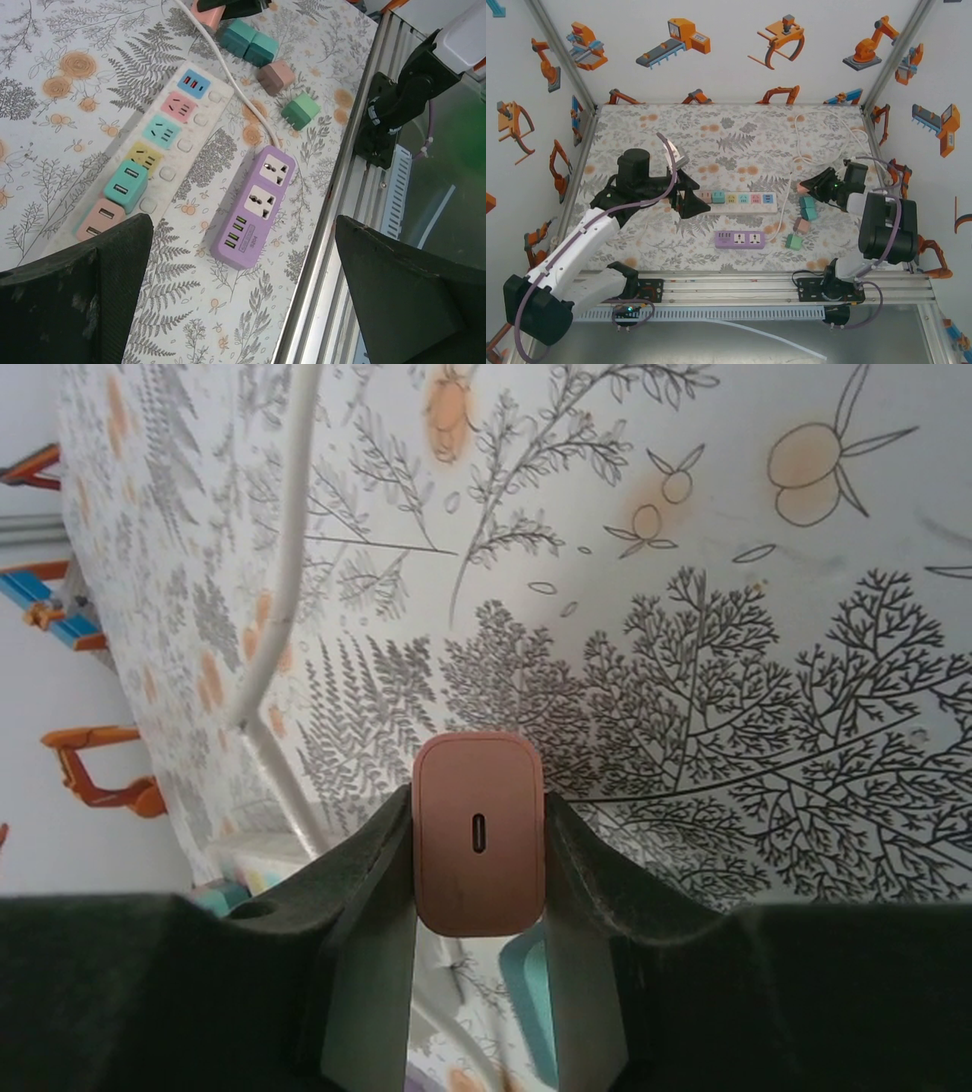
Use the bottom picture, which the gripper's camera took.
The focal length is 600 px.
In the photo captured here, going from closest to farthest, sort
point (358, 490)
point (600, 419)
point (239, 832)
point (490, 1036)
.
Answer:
point (600, 419)
point (358, 490)
point (490, 1036)
point (239, 832)

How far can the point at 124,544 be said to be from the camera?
517mm

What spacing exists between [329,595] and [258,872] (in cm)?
18.2

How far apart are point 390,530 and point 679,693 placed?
11.0 centimetres

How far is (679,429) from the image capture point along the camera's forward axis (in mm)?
106

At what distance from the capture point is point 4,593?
0.806 m

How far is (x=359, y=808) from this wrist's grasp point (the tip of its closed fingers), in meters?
0.138

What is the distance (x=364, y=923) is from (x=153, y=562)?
47.2 cm

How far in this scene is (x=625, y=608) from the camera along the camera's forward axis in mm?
127

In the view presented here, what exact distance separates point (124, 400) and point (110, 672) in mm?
589

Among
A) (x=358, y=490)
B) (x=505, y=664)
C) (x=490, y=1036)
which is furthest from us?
(x=490, y=1036)

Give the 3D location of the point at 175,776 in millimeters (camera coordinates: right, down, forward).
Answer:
(-355, 57, 673)

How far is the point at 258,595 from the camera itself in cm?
29.7

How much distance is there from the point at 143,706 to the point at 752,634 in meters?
0.756

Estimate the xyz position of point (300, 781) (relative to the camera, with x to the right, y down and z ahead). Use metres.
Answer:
(-0.104, 0.031, 0.329)

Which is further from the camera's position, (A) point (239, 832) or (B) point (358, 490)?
(A) point (239, 832)

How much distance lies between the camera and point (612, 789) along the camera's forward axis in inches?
5.71

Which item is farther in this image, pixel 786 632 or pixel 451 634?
pixel 451 634

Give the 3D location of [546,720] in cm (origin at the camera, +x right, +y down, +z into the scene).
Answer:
(1.5, -0.2, 15.7)

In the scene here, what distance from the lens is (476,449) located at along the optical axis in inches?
5.82

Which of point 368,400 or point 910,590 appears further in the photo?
point 368,400

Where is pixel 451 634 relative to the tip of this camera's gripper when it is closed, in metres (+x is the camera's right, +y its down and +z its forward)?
(-0.009, -0.046, 0.030)

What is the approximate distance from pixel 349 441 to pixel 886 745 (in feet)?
0.570

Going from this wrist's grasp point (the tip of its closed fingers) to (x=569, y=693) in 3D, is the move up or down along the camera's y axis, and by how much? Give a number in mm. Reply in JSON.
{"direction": "up", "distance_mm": 27}

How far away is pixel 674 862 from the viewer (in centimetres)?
13.6

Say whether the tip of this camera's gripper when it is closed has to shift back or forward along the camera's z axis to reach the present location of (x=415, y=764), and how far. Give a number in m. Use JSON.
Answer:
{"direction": "back", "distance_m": 0.026}

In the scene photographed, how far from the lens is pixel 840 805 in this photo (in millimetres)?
103
